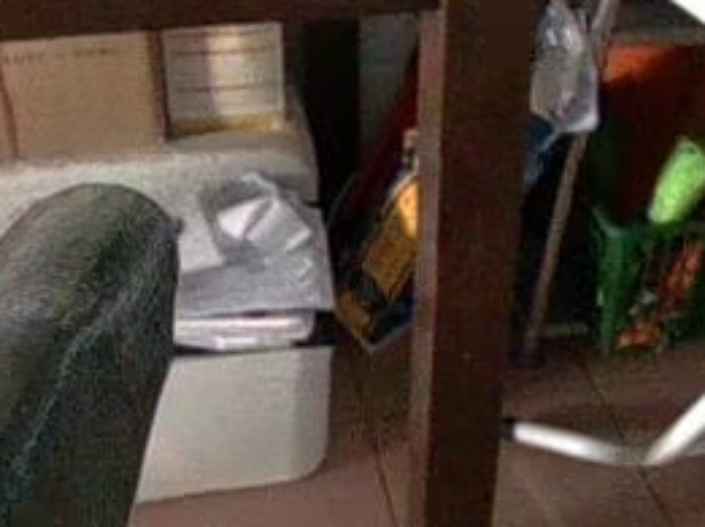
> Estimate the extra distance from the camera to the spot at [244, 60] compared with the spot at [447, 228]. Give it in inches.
16.5 inches
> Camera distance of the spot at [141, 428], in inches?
3.8 inches
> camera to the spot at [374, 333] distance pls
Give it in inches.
53.4 inches
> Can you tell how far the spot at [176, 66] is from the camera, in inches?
47.1 inches
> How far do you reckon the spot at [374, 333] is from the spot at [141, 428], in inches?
49.6 inches
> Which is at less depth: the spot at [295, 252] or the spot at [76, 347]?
The spot at [76, 347]
